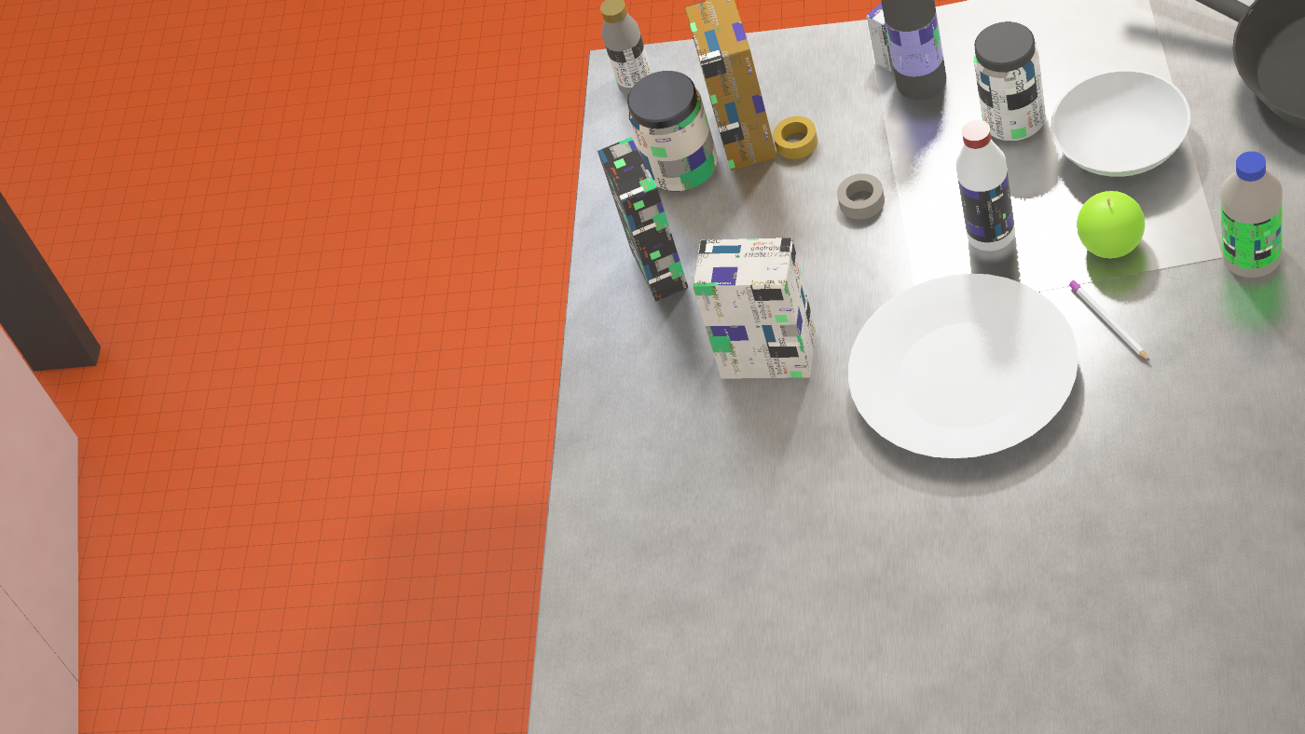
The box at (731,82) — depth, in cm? about 269 centimetres
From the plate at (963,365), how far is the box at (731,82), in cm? about 42 centimetres
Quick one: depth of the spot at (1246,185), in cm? about 246 centimetres
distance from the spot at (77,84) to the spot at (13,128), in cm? about 14 centimetres
